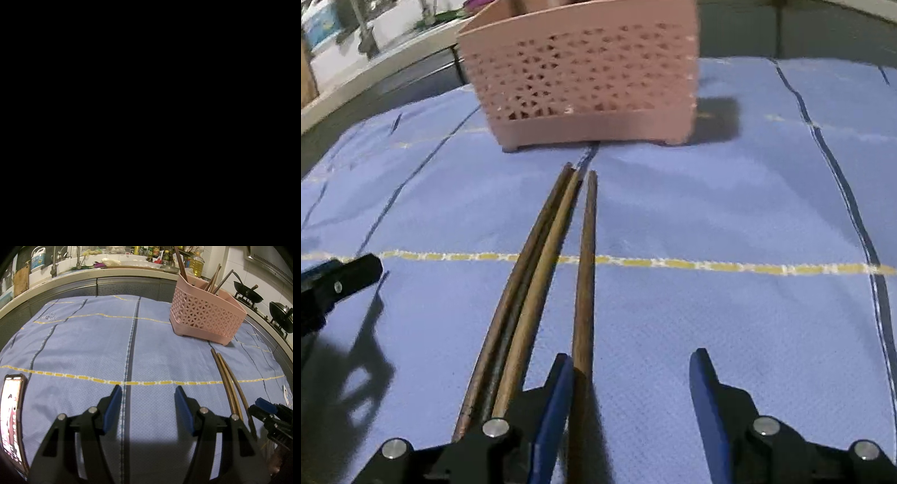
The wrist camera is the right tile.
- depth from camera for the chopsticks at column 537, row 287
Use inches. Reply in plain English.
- Roughly 6.3 in.
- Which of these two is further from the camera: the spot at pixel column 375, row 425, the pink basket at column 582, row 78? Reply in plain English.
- I'd go with the pink basket at column 582, row 78.
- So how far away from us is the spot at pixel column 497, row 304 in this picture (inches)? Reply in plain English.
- Its depth is about 6.4 in.
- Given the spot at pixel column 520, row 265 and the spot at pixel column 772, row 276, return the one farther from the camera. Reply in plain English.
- Looks like the spot at pixel column 520, row 265.
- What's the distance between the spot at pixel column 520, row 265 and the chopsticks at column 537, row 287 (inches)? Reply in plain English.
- 0.7 in
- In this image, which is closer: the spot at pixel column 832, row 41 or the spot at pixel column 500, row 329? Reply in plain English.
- The spot at pixel column 500, row 329 is closer to the camera.
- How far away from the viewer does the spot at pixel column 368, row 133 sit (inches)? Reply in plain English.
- It's 17.3 in away.
